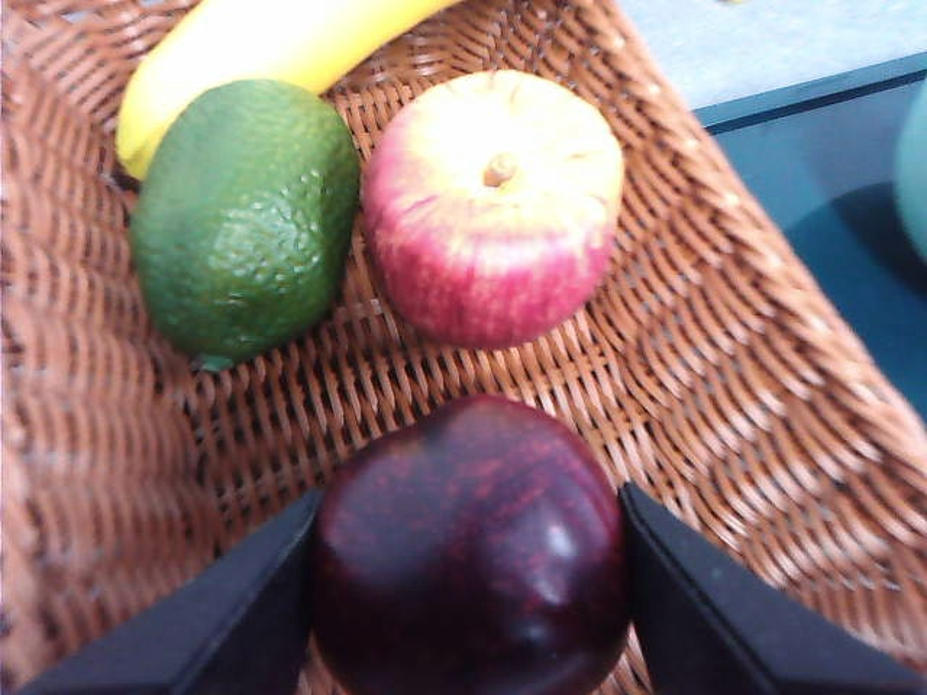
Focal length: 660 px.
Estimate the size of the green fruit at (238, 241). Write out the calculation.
Physical size ≈ 8.0 cm
Edge pixels: (211, 368), (272, 82)
Size in the image = √((272 − 211)² + (368 − 82)²) = 292 px
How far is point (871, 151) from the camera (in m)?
0.274
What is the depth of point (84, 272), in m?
0.182
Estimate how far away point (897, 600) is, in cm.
15.0
